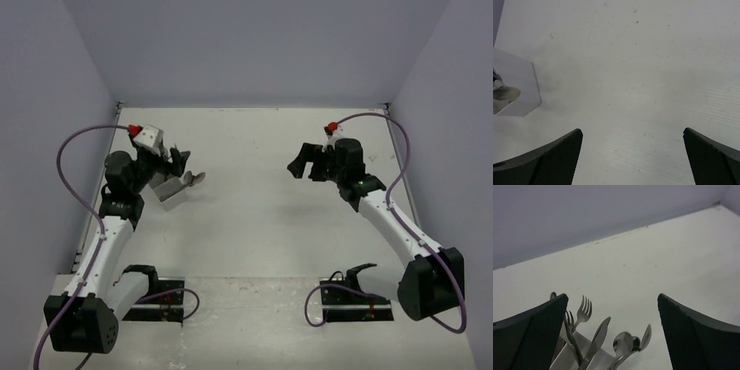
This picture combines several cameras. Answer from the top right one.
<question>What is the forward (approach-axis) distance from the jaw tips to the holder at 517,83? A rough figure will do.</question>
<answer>Something like 233 mm.</answer>
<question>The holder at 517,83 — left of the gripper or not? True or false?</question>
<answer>True.</answer>
